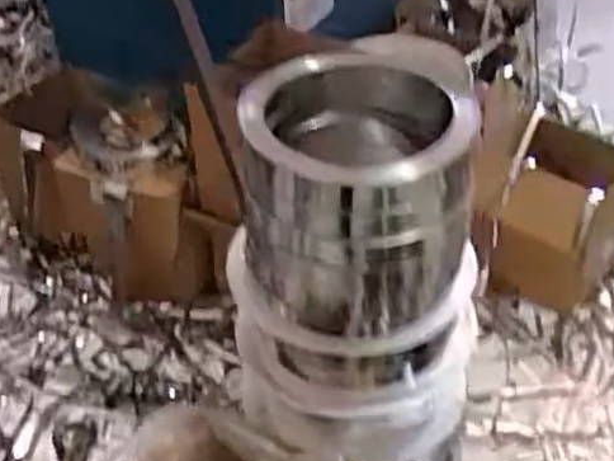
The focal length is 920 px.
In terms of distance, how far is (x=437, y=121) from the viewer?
1.071 m

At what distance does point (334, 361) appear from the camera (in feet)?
3.362

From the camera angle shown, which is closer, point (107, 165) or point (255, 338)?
point (255, 338)

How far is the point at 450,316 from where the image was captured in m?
1.019

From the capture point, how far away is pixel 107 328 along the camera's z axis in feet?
5.840

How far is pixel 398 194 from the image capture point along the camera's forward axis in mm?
910

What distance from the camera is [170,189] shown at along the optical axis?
5.300 feet

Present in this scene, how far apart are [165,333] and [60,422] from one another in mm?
256

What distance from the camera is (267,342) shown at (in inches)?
42.71

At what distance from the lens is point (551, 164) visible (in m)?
1.777

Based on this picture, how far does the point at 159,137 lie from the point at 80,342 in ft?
1.335

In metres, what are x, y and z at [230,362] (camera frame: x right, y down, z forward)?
(-0.143, 0.247, 1.731)

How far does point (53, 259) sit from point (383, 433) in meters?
1.010

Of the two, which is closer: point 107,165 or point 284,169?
point 284,169

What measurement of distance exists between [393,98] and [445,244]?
17.5cm

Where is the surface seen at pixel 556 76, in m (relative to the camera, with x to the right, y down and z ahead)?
(0.645, -0.398, 2.362)

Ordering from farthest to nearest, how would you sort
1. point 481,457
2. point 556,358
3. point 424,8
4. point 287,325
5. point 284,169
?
1. point 424,8
2. point 556,358
3. point 481,457
4. point 287,325
5. point 284,169

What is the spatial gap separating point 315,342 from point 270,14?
101.3 cm

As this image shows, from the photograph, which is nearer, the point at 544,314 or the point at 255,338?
the point at 255,338

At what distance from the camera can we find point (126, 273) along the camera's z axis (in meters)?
1.871

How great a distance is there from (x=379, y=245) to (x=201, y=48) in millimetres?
484

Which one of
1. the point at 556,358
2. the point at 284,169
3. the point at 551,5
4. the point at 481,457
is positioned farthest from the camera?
the point at 551,5

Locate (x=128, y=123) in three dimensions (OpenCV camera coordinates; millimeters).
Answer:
(-322, -193, 1694)
